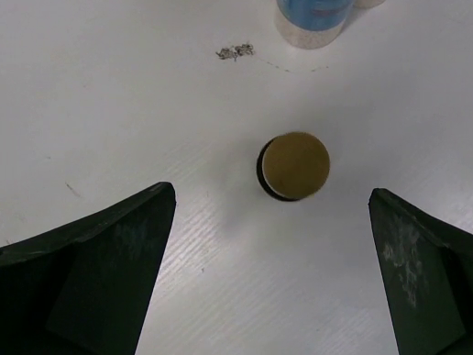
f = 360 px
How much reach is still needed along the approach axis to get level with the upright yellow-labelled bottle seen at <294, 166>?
0.8 centimetres
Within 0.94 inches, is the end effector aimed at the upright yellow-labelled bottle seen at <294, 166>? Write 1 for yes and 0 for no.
1
